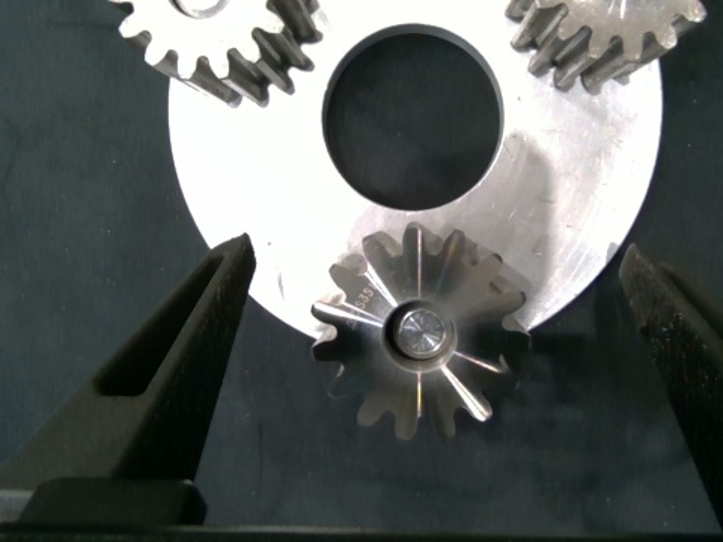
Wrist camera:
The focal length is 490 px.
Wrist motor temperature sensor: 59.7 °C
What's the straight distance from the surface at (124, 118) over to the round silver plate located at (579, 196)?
Somewhere around 5 inches.

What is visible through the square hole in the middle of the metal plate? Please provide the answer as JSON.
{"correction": "The hole in the plate is round, not square.", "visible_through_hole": "dark surface"}

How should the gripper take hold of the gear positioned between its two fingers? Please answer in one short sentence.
The gripper should close evenly on opposite sides of the gear, taking care not to scrape its teeth.

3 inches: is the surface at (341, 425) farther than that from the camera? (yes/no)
yes

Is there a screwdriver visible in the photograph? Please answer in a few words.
No, none is visible.

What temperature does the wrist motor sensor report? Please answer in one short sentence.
The wrist motor sensor reports a temperature of 59.7 °C.

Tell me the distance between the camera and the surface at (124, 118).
Around 6 inches.

